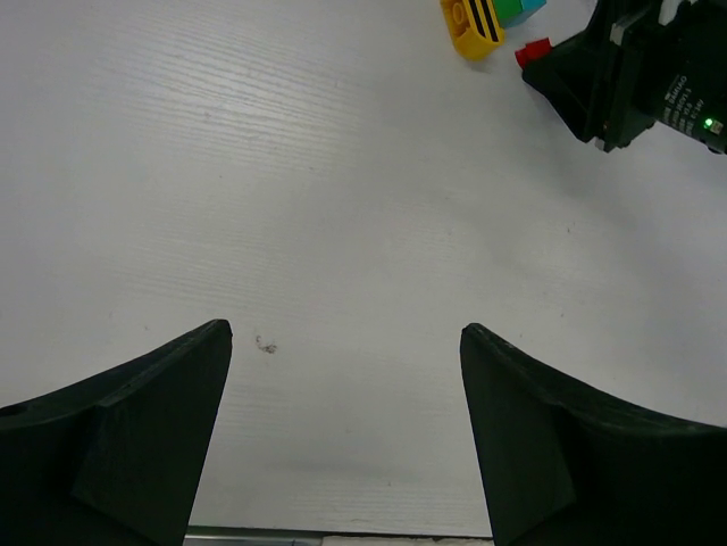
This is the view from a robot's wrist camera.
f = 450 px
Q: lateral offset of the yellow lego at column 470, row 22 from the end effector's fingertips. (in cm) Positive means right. +7.8
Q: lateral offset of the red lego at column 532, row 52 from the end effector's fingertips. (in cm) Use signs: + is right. +12.7
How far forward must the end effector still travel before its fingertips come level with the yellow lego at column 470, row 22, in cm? 23.2
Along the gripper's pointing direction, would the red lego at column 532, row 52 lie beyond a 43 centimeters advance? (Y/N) N
